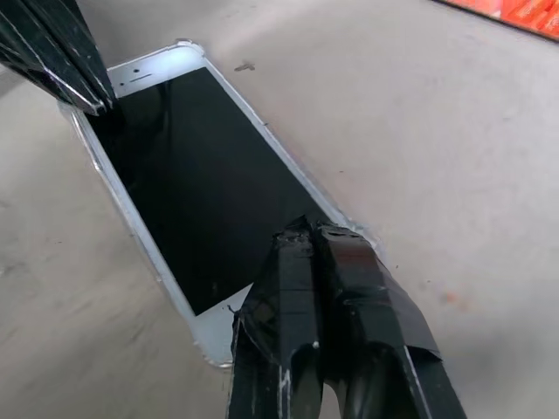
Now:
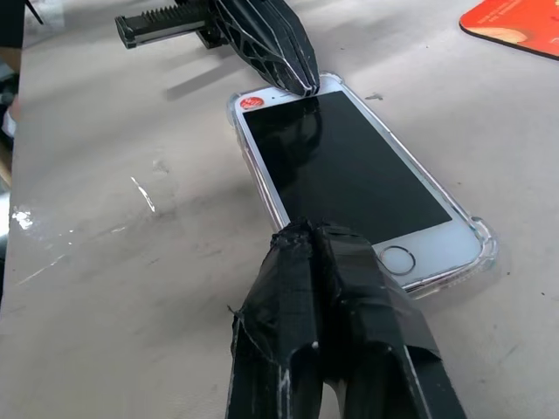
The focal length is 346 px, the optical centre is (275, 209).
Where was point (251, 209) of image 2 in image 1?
[118, 242]
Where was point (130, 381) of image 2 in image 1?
out of view
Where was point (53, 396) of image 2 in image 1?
out of view
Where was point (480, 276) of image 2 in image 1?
hidden
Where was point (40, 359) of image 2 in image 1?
out of view
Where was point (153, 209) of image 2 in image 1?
out of view
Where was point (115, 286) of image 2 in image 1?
out of view
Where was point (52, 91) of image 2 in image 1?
out of view
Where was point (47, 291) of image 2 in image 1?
out of view
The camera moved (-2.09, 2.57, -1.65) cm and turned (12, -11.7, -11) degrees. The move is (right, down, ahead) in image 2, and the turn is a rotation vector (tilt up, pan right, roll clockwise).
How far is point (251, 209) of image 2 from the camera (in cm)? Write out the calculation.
Same point in image 1: (118, 242)
Lens distortion: small
Without the rotation = (118, 242) rotated by (-12, 11.7, 11) degrees = (183, 289)
Disparity in y = 289 - 209 = 80 px
Pixels from centre = 289 - 209 = 80 px
Depth = (focal length * move down - pixels from centre * move ahead) / disparity = (346 * 2.57 - 80 * (-1.65)) / 80 = (889.22 - (-132)) / 80 = 1021.22 / 80 = 12.8 cm
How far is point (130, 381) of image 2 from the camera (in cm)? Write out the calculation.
Same point in image 1: out of view, so can't triangulate
Depth: about 9.8 cm
